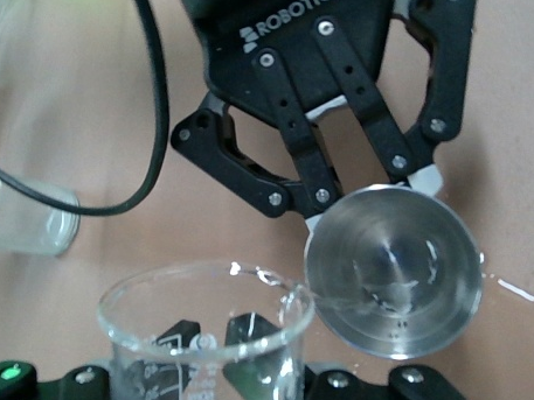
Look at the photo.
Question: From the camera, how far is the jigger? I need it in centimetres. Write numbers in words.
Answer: Fourteen centimetres.

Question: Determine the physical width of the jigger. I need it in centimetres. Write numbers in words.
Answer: Five centimetres.

